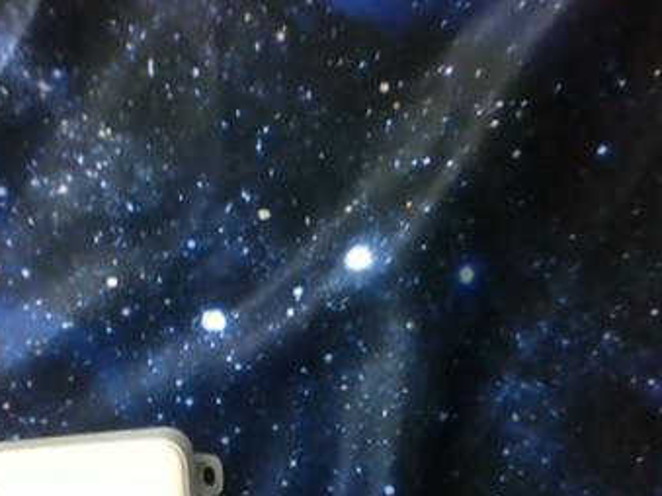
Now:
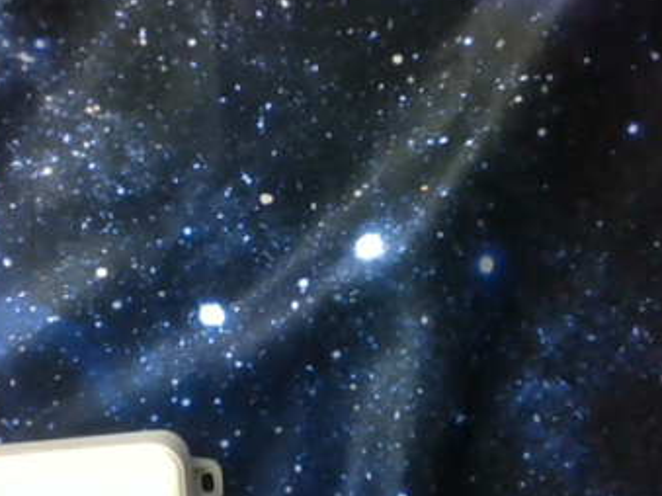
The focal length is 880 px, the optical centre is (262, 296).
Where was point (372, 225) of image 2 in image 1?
[361, 238]
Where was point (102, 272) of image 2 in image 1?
[112, 282]
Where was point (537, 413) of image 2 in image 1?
[516, 412]
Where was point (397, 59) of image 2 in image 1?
[384, 87]
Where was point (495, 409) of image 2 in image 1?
[476, 408]
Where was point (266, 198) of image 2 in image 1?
[264, 213]
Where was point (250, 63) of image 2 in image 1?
[249, 91]
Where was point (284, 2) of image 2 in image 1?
[280, 36]
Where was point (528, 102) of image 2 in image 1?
[503, 126]
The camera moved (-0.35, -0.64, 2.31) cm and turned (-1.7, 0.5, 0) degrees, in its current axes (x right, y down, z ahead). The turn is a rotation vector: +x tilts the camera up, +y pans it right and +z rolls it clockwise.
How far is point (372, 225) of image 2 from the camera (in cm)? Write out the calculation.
In image 1: (361, 238)
Lens distortion: small
Without the rotation = (361, 238) rotated by (1.7, -0.5, 0) degrees = (353, 212)
Parallax in x = 353 - 372 = -19 px
Pixels from centre = 353 - 262 = 91 px
Depth = (focal length * move right - pixels from centre * move ahead) / parallax = (880 * (-0.35) - 91 * 2.31) / (-19) = (-308 - 210.21) / (-19) = -518.21 / (-19) = 27.3 cm
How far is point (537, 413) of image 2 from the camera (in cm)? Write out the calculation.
In image 1: (516, 412)
Lens distortion: small
Without the rotation = (516, 412) rotated by (1.7, -0.5, 0) degrees = (507, 385)
Parallax in x = 507 - 537 = -30 px
Pixels from centre = 507 - 262 = 245 px
Depth = (focal length * move right - pixels from centre * move ahead) / parallax = (880 * (-0.35) - 245 * 2.31) / (-30) = (-308 - 565.95) / (-30) = -873.95 / (-30) = 29.1 cm
